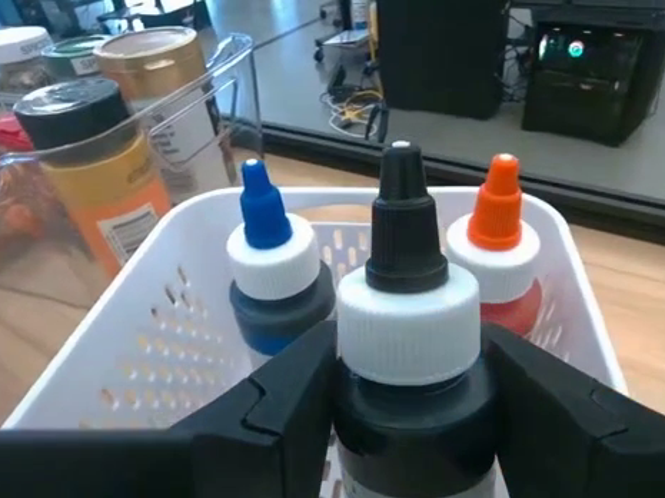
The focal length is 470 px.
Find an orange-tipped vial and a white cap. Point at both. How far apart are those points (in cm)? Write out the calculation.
Orange-tipped vial: pixel (499, 235), depth: about 12.8 cm
White cap: pixel (406, 332), depth: about 7.9 cm
Gap across the image: about 3.5 cm
Depth gap = 12.8 - 7.9 = 4.9 cm
Distance = sqrt(gap across the image^2 + depth gap^2) = sqrt(3.5^2 + 4.9^2) = 6.0 cm
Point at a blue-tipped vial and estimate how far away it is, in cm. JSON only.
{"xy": [266, 258], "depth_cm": 13.5}
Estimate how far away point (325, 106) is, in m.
2.468
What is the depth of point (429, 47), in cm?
211.3
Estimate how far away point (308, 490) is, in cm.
7.8
